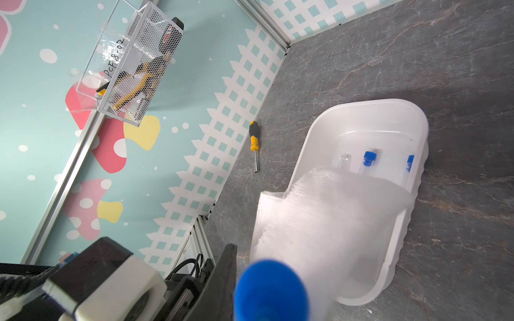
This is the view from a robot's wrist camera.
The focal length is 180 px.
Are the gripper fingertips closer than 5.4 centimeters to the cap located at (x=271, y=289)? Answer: yes
